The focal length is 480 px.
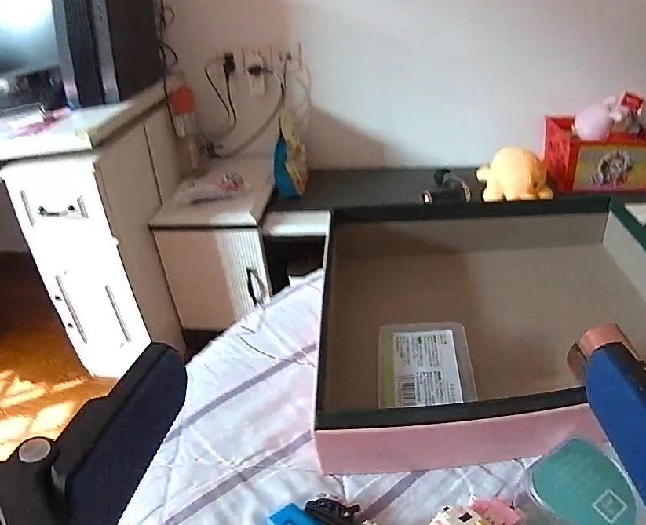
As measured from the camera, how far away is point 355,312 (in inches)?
14.37

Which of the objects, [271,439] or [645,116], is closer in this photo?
[271,439]

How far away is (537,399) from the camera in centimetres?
22.8

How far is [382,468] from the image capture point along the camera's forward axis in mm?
257

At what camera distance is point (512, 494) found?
23.3 cm

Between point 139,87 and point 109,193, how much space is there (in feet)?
1.102

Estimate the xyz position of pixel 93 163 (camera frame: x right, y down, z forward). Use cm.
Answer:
(-48.2, -19.1, 91.2)

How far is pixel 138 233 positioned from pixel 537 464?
3.514ft

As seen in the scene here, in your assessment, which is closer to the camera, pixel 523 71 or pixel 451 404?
pixel 451 404

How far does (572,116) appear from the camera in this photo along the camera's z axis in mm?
1252

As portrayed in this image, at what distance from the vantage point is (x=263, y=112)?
1332mm

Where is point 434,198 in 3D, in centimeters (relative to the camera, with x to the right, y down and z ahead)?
(27.1, -15.6, 114.9)

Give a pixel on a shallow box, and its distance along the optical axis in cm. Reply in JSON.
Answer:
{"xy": [439, 436], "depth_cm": 23.9}

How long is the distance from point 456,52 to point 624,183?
1.976ft

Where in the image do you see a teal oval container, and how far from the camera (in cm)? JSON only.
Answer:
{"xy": [585, 495], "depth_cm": 19.6}

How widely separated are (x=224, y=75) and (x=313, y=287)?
3.498ft

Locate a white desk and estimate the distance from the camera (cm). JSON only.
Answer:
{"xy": [78, 162], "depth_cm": 90.5}

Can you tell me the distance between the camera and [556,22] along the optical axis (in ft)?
3.662

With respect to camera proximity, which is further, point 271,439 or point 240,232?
point 240,232

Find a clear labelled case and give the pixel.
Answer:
(425, 367)

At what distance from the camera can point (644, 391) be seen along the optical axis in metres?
0.078
